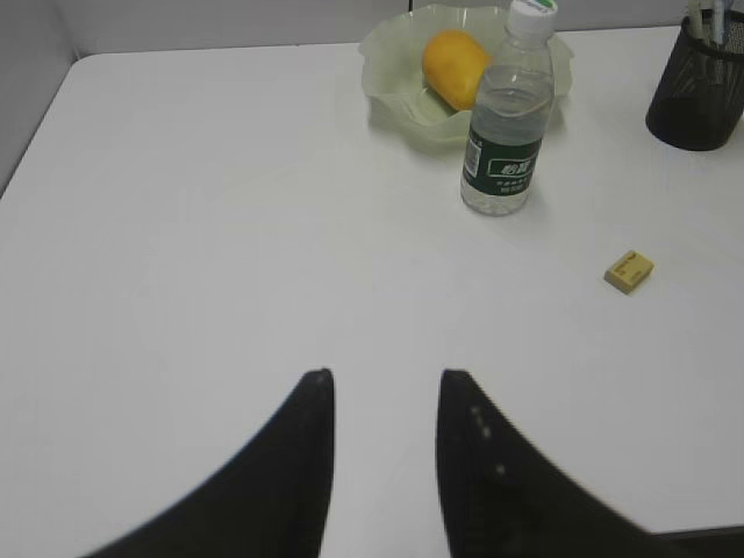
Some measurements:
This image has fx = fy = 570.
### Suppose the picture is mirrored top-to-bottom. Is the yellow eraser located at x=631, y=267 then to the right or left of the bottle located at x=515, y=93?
right

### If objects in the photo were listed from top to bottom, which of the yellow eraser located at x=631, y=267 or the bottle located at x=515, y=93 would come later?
the yellow eraser

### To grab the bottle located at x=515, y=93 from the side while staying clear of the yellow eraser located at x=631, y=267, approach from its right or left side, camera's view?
left

